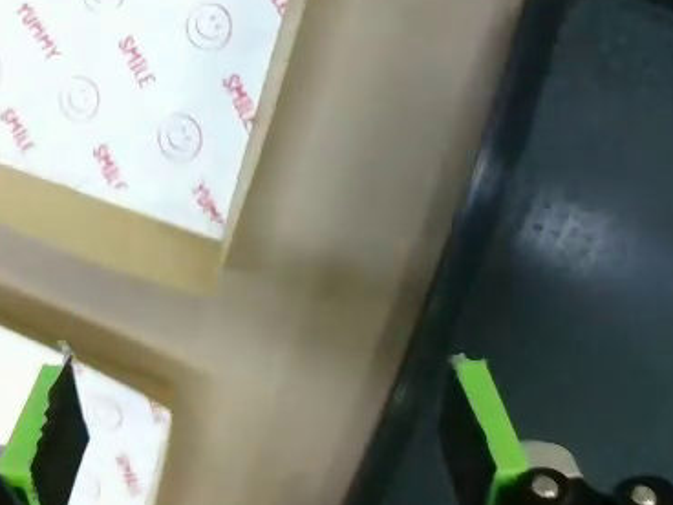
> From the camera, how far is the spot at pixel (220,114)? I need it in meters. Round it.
Roughly 0.24 meters.
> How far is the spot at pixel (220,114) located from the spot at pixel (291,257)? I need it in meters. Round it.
Somewhere around 0.06 meters.
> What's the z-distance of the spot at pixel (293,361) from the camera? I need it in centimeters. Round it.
Roughly 26 centimeters.
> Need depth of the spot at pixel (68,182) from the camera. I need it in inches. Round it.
10 inches from the camera.
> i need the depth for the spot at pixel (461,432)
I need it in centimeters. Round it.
Roughly 13 centimeters.
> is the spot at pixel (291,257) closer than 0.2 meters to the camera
no
